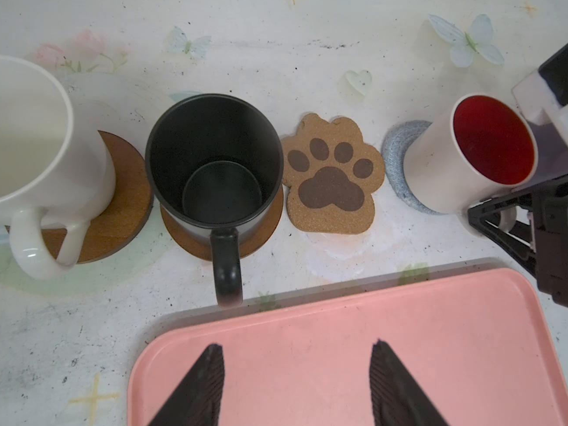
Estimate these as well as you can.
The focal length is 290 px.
The black mug, as compared with the brown disc coaster at (125, 195), is found further to the right in the image.
Increasing the gripper's distance from the tan paw coaster at (332, 178) requires a lateral move to the left.
Since the brown disc coaster at (125, 195) won't move, the grey-blue woven coaster at (396, 160) must go to the left in the image to meet it.
